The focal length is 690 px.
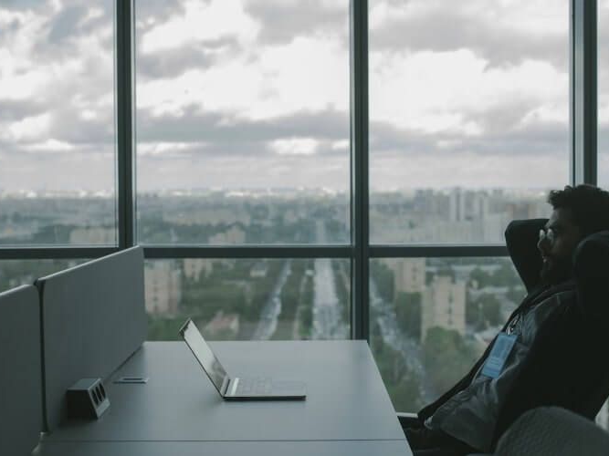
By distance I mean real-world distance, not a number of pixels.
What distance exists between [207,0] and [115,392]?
2.35 metres

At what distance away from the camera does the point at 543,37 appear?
3742mm

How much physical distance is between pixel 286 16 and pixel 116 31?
2.96 feet

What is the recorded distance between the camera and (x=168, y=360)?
99.2 inches

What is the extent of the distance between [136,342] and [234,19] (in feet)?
6.22

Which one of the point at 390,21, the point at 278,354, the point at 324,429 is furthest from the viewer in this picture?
the point at 390,21

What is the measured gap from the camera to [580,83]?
3.71 metres

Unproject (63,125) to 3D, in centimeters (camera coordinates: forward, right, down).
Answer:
(377, -130, -55)

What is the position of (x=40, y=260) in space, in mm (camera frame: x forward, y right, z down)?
(3692, -1388, 171)

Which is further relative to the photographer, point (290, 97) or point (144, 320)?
point (290, 97)

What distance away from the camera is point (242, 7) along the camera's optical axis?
372 cm

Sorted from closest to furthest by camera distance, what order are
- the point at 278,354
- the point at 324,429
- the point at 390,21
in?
1. the point at 324,429
2. the point at 278,354
3. the point at 390,21

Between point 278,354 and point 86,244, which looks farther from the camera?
point 86,244

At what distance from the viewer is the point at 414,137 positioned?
12.2 feet

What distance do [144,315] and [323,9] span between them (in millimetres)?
1920

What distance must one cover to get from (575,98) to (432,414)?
87.8 inches

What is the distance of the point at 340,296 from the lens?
3.72 meters

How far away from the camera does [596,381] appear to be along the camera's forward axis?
183 centimetres

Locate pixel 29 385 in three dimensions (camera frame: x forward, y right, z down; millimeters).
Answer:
(1629, -637, 366)

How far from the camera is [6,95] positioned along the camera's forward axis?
3.77 meters

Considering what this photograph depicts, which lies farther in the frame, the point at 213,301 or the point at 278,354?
the point at 213,301

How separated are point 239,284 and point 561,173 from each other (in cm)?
187

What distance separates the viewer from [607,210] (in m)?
2.21
